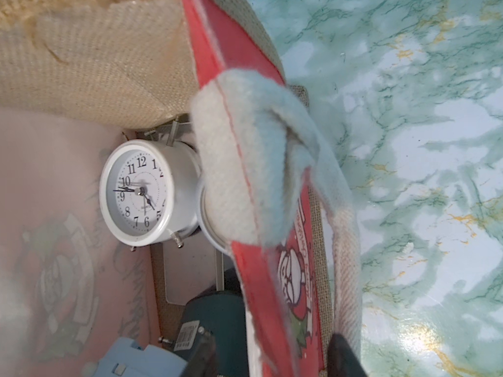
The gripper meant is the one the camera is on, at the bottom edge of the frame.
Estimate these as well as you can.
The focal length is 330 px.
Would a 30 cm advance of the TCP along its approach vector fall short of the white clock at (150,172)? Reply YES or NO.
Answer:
NO.
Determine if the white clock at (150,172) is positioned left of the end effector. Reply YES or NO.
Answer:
YES.
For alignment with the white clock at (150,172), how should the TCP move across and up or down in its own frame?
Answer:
9.3 cm left, then 3.8 cm down.
